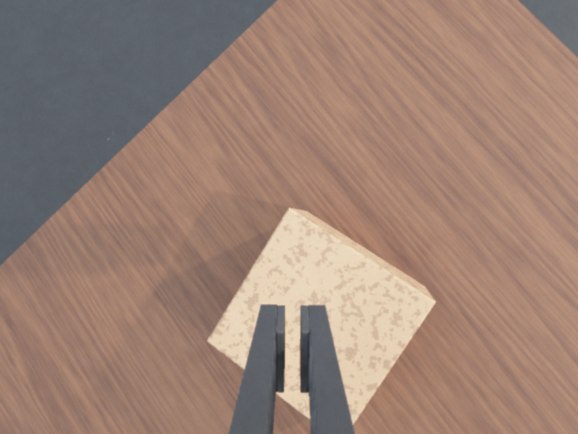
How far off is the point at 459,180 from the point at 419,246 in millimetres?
38

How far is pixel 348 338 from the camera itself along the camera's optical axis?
0.165 meters

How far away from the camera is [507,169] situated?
0.193 m

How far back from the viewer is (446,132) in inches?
7.85

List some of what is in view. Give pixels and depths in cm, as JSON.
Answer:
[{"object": "box", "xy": [350, 297], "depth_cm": 16.5}]

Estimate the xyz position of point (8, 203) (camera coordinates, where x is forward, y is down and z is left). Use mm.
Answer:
(258, -9, 179)

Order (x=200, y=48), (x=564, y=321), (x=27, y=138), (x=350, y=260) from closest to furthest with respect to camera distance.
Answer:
(x=350, y=260) → (x=564, y=321) → (x=200, y=48) → (x=27, y=138)

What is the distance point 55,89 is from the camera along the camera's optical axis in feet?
0.826

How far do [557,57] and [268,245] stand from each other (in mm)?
161

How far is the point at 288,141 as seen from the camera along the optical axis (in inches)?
8.55

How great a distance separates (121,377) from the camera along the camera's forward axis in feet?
0.777

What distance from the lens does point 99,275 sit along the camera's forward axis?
24.2cm

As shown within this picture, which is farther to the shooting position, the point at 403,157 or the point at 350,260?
the point at 403,157

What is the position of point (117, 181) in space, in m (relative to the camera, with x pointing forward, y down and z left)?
(0.240, -0.021, 0.102)

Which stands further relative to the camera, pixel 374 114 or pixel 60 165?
pixel 60 165

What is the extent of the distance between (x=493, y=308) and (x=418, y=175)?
0.240 ft

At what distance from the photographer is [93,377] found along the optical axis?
9.48 inches

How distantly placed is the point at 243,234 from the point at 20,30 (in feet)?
0.654
